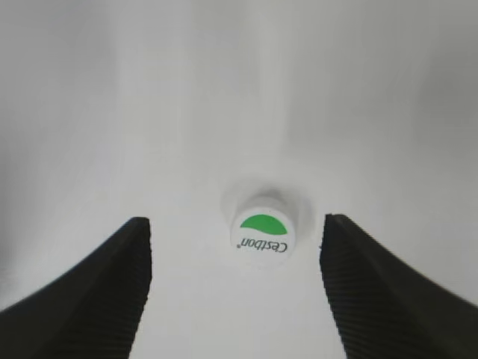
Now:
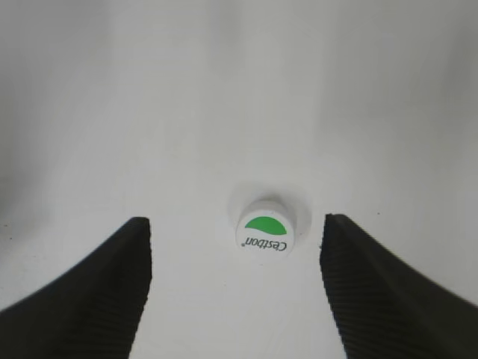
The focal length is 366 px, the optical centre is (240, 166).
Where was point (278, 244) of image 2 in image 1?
[278, 245]
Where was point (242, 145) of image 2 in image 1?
[236, 136]
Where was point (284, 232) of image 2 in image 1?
[284, 231]
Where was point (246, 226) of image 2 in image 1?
[242, 225]
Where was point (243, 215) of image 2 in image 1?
[238, 213]
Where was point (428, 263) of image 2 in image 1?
[443, 263]
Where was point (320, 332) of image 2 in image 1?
[325, 341]
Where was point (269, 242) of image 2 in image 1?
[267, 243]
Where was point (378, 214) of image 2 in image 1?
[387, 210]
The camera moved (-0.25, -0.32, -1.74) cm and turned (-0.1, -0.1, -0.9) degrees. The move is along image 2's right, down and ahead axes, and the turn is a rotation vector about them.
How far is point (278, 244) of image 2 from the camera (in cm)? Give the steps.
Match in image 1: (278, 245)
Lens distortion: small
Without the rotation = (278, 245) rotated by (0.1, 0.1, 0.9) degrees = (277, 245)
Disparity in x = 277 - 278 = -1 px, too small to triangulate
Estimated depth ~ 18.4 cm
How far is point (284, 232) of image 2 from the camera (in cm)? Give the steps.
Match in image 1: (284, 231)
Lens distortion: small
Without the rotation = (284, 231) rotated by (0.1, 0.1, 0.9) degrees = (284, 231)
Disparity in y = 231 - 232 = -1 px, too small to triangulate
Estimated depth ~ 18.3 cm
